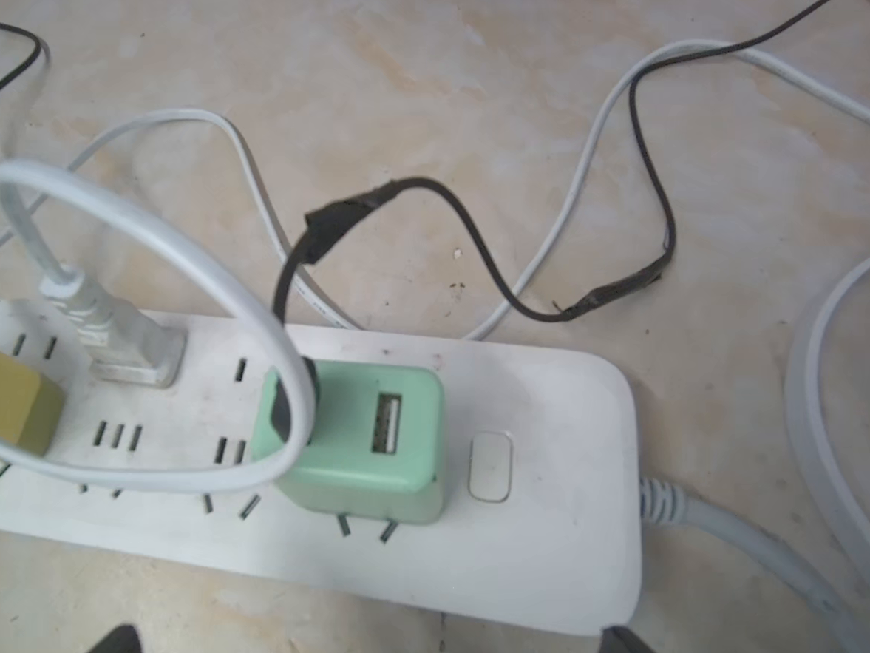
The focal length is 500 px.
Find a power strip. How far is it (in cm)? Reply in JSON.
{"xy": [530, 552], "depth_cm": 13.0}
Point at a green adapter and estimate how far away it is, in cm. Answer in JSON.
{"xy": [367, 469], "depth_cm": 10.0}
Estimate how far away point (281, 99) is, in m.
0.239
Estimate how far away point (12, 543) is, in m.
0.175
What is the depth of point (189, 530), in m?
0.143
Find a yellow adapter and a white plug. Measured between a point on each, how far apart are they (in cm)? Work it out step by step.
Yellow adapter: at (7, 398), depth ≈ 14.1 cm
White plug: at (136, 349), depth ≈ 14.8 cm
Difference across the image ≈ 3.6 cm
Depth difference = 14.8 - 14.1 = 0.7 cm
Distance = √(difference across the image² + depth difference²) = √(3.6² + 0.7²) = 3.7 cm
